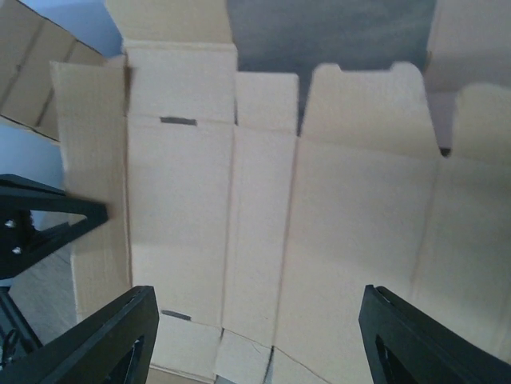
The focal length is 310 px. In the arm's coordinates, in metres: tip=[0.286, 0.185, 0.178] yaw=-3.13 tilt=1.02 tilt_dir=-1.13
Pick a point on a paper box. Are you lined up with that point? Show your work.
Paper box: pixel (319, 224)
Spot straight below the gripper: (385, 326)
Gap right in the image ≈ -0.022 m
Gap up in the image ≈ 0.064 m
Image right, in the arm's axes = (cos(yaw), sin(yaw)) = (cos(-3.13), sin(-3.13)) = (-1.000, -0.012)
Image up, in the arm's axes = (-sin(yaw), cos(yaw)) = (0.012, -1.000)
Move = gap right × image right + gap up × image up = -0.022 × (-1.000, -0.012) + 0.064 × (0.012, -1.000) = (0.023, -0.064) m
Target = tip + move = (0.286, 0.185) + (0.023, -0.064) = (0.309, 0.121) m
Length of the move = √(0.023² + (-0.064)²) = 0.068 m
Lined up (within 0.02 m)? 0.068 ≥ 0.02, so no
